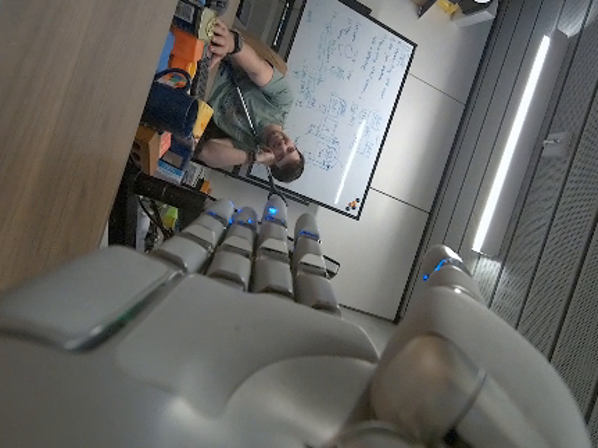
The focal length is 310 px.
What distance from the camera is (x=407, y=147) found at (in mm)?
2293

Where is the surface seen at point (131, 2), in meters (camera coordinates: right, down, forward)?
(-0.175, -0.219, 0.354)

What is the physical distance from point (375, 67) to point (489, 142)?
2.975 ft

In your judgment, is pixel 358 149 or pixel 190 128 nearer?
pixel 190 128

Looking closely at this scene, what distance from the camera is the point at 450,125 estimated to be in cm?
231.7

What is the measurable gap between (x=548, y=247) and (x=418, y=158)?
1.169 meters

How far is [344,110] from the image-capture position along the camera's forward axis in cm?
199.8

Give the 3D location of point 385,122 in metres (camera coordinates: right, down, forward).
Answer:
(0.596, -0.640, 2.032)

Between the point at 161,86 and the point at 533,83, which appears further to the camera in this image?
the point at 533,83

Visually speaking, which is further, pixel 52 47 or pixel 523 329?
pixel 523 329

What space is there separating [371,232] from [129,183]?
197.6 cm

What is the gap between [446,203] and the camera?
7.214 ft

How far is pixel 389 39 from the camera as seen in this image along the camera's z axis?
6.523ft

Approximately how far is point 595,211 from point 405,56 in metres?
1.425

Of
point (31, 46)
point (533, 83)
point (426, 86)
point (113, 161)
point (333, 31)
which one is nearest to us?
point (31, 46)

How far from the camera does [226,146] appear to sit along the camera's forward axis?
155.5cm

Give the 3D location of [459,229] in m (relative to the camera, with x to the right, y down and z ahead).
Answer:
(1.109, 0.035, 1.975)

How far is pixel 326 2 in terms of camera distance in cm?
193.2

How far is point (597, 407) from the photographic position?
0.984 m

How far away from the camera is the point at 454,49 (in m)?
2.273

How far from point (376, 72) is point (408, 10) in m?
0.665

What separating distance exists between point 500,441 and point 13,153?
0.352 metres

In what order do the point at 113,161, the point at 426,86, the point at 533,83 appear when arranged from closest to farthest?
the point at 113,161 → the point at 533,83 → the point at 426,86
